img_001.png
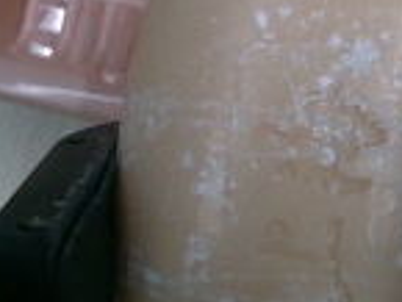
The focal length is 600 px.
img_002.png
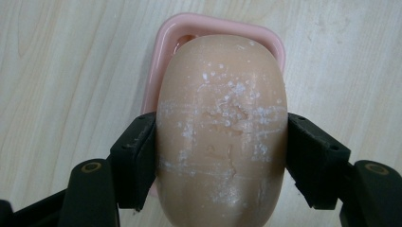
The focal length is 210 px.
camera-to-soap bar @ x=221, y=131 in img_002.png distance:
7.2 centimetres
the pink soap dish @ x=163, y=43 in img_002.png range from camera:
13.9 centimetres
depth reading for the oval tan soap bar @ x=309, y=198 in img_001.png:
7.1 centimetres
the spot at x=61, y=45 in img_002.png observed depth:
16.3 centimetres
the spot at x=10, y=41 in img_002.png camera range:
16.3 centimetres
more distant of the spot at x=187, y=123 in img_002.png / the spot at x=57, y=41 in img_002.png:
the spot at x=57, y=41 in img_002.png
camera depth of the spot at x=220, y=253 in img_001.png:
7.3 centimetres
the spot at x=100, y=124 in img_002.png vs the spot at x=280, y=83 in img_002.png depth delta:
8.1 centimetres
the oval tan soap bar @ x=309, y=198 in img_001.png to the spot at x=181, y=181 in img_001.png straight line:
1.6 centimetres
